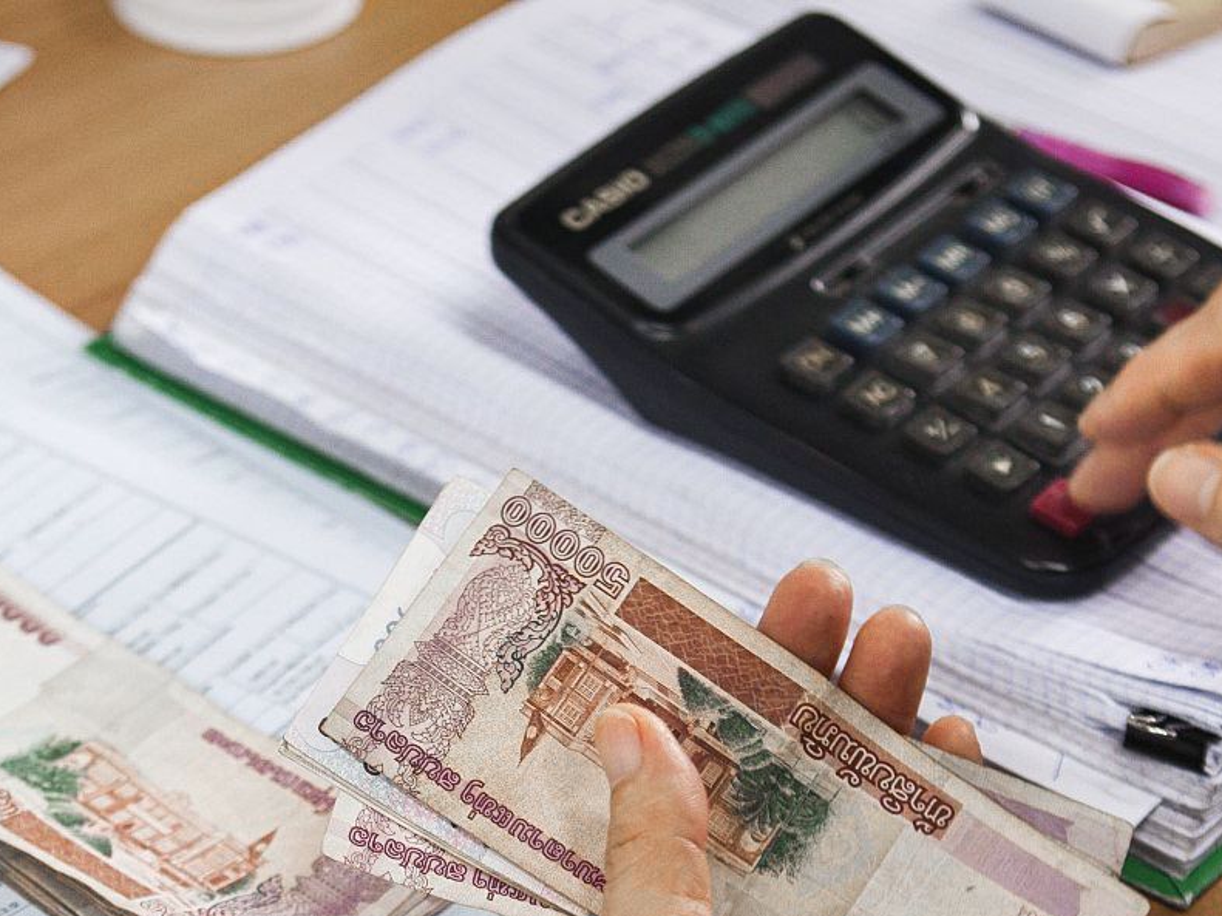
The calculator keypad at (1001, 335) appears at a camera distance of 27.7 inches.
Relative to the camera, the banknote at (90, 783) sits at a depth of 23.9 inches.
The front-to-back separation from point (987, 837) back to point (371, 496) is 5.3 inches.
